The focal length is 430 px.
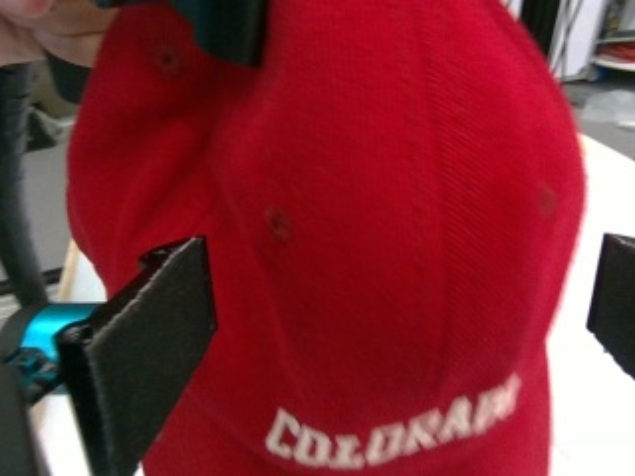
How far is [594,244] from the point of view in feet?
1.09

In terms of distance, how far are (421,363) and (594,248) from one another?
1.012 ft

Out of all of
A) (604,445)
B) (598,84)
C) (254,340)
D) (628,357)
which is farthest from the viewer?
(598,84)

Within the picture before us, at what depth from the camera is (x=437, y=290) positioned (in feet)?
0.29

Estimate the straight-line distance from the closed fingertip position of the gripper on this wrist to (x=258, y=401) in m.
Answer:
0.05

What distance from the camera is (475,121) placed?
0.08 metres

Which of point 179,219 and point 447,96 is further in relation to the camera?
point 179,219

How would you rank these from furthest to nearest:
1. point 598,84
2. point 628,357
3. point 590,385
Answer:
point 598,84 > point 590,385 > point 628,357

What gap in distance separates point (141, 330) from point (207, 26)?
6.6cm

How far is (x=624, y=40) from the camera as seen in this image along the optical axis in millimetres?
2309

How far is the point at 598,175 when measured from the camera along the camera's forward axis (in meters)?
0.42

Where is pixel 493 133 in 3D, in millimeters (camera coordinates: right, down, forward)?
(35, -21, 83)

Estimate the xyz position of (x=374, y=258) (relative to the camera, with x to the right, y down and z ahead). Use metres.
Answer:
(0.012, 0.004, 0.088)

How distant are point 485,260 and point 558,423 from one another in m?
0.19

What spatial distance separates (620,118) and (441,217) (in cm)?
250.5

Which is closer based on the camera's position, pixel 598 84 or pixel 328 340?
pixel 328 340

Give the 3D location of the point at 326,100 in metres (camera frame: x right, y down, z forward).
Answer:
(0.002, -0.028, 0.087)

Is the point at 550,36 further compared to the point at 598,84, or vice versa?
the point at 598,84

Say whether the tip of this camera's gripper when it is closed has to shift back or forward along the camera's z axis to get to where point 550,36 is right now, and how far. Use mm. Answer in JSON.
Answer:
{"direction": "forward", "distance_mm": 958}

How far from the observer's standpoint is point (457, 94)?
8.3cm

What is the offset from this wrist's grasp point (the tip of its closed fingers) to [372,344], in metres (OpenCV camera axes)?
(-0.007, 0.017, -0.017)

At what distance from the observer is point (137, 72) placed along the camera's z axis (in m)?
0.12

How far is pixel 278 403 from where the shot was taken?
0.365 feet

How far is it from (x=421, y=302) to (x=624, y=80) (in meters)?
3.07

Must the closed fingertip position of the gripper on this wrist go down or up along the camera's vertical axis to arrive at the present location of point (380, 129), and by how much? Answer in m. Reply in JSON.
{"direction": "up", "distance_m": 0.028}

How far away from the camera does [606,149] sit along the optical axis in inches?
18.21

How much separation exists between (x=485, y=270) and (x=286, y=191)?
45 millimetres
